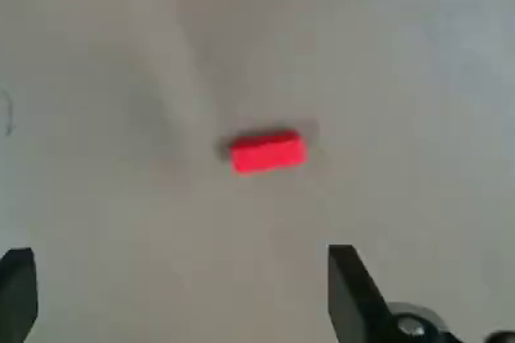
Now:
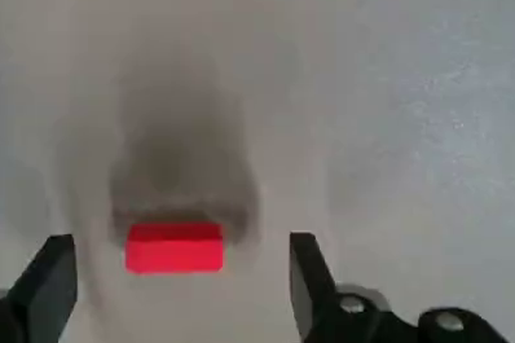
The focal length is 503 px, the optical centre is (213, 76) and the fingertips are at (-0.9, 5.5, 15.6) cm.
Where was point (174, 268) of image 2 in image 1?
[269, 165]
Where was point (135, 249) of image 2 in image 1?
[237, 155]
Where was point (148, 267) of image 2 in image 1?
[249, 167]
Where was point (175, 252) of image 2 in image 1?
[269, 153]
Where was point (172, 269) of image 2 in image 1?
[269, 166]
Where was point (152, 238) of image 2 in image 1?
[248, 147]
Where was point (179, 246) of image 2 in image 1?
[271, 149]
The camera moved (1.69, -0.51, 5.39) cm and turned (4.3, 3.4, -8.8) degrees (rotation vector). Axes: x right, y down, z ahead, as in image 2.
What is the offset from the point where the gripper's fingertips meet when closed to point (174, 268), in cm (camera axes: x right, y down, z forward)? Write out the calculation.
Match in image 1: (269, 165)
Lens distortion: small
Without the rotation = (269, 165) rotated by (-4.3, -3.4, 8.8) degrees = (222, 209)
Disparity in y = 209 − 268 = -59 px
Pixels from centre = 209 − 76 = 133 px
Depth = (focal length × move down − pixels from centre × move ahead) ÷ disparity = (503 × (-0.51) − 133 × 5.39) ÷ (-59) = (-256.53 − 716.87) ÷ (-59) = -973.4 ÷ (-59) = 16.5 cm
Right of the camera = (x − centre x) × depth ÷ focal length = (174 − 213) × 16.5 ÷ 503 = -1.3 cm
Down from the camera = (y − centre y) × depth ÷ focal length = (268 − 76) × 16.5 ÷ 503 = 6.3 cm
Offset = (right, down, depth) − fingertips = (-1.3, 6.3, 16.5) − (-0.9, 5.5, 15.6) = (-0.4, 0.8, 0.9) cm
If I closed now, would that point be between the fingertips? maybe
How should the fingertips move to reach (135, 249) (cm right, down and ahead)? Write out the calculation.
Match in image 1: (237, 155)
Lens distortion: small
Without the rotation = (237, 155) rotated by (-4.3, -3.4, 8.8) degrees = (192, 195)
Disparity in x = 192 − 135 = 57 px
Pixels from centre = 192 − 213 = -21 px
Depth = (focal length × move right − pixels from centre × move ahead) ÷ disparity = (503 × 1.69 − (-21) × 5.39) ÷ 57 = (850.07 − (-113.19)) ÷ 57 = 963.26 ÷ 57 = 16.9 cm
Right of the camera = (x − centre x) × depth ÷ focal length = (135 − 213) × 16.9 ÷ 503 = -2.6 cm
Down from the camera = (y − centre y) × depth ÷ focal length = (249 − 76) × 16.9 ÷ 503 = 5.8 cm
Offset = (right, down, depth) − fingertips = (-2.6, 5.8, 16.9) − (-0.9, 5.5, 15.6) = (-1.7, 0.3, 1.3) cm
If I closed now, would that point be between the fingertips? maybe
